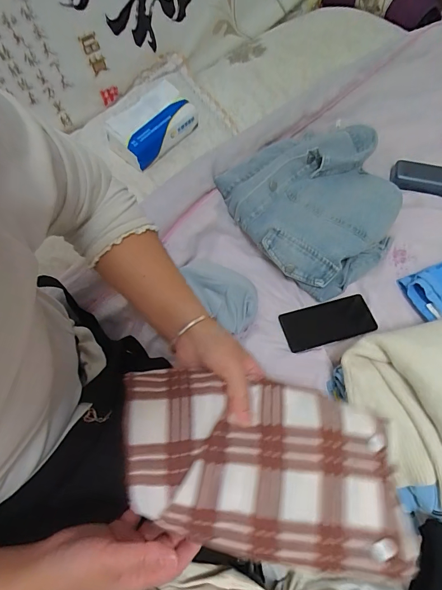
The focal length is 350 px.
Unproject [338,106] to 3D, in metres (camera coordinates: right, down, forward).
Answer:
(0.272, -0.435, 0.810)

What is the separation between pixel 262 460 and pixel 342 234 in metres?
0.440

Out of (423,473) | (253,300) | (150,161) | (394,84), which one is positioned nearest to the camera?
(423,473)

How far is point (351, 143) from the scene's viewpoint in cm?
72.5

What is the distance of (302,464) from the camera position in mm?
307

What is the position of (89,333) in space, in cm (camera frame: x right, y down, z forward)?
(-19.3, 5.6, 51.4)

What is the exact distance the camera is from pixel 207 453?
11.97 inches

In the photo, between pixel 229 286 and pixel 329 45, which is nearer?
pixel 229 286

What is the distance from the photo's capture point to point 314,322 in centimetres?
64.5

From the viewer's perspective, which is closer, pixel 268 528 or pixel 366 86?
pixel 268 528

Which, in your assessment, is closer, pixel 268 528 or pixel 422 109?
pixel 268 528

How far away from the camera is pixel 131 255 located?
0.362 metres

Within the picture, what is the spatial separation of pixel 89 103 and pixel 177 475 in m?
0.738

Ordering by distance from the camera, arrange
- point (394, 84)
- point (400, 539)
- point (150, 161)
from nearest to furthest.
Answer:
point (400, 539)
point (150, 161)
point (394, 84)

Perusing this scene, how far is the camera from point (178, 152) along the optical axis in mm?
699

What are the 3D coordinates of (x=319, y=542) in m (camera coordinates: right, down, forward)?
(0.080, 0.200, 0.285)

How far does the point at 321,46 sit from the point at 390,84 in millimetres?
188

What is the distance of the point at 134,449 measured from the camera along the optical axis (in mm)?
305

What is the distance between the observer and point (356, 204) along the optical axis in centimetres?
64.5

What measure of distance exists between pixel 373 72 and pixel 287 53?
8.03 inches

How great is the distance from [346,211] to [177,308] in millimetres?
424

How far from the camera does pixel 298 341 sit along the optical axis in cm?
62.6

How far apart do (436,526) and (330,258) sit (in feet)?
1.324
